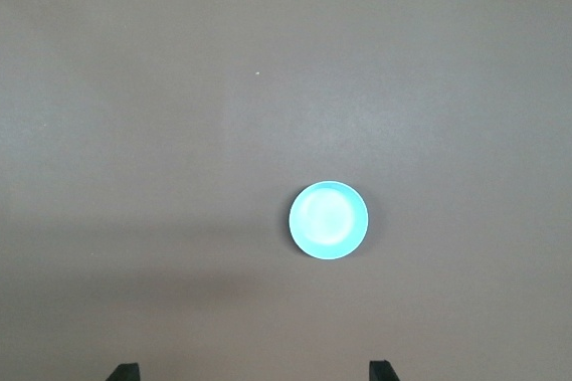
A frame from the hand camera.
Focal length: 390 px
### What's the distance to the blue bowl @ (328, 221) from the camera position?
60.6 centimeters

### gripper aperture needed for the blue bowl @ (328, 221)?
12.0 centimeters

